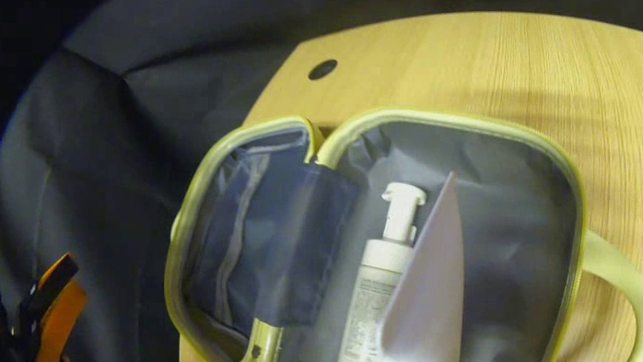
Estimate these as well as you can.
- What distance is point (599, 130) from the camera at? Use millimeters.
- 196 millimeters, roughly.
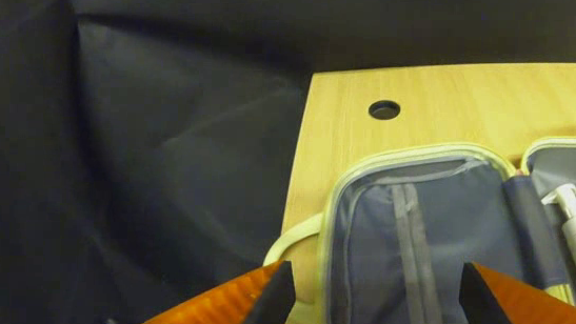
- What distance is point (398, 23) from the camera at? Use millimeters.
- 524 millimeters, roughly.
